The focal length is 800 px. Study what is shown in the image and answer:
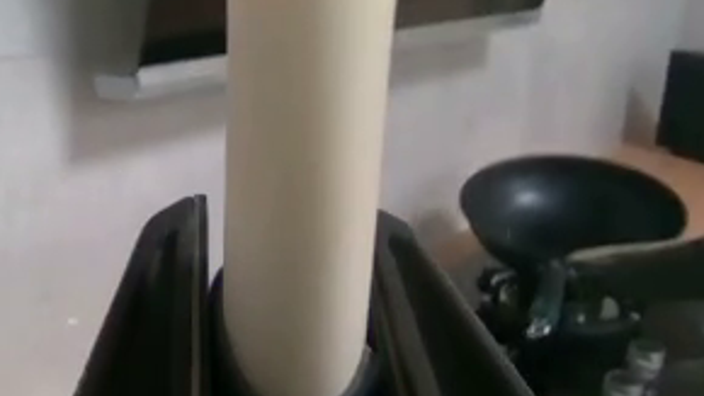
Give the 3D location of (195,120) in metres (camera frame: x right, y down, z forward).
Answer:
(-0.180, -0.089, 0.896)

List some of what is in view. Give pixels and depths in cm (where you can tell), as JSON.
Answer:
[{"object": "black pan", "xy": [576, 210], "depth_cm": 125.1}, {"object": "cream handle", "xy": [302, 210]}]

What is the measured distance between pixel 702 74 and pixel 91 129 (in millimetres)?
1553

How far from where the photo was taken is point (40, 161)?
72.4cm

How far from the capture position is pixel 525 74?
149.2 cm

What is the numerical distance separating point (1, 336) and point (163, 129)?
0.283 meters

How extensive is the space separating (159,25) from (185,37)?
0.041 meters

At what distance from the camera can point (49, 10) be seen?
707 millimetres

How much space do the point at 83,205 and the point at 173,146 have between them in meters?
0.135

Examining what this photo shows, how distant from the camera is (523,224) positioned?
4.006 ft

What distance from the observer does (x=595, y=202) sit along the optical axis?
1.237 metres

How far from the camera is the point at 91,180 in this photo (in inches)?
30.94

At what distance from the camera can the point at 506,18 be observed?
1219 mm

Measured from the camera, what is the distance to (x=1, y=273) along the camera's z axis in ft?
2.328

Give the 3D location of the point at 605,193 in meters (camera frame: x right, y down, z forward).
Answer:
(0.363, -0.004, 1.232)
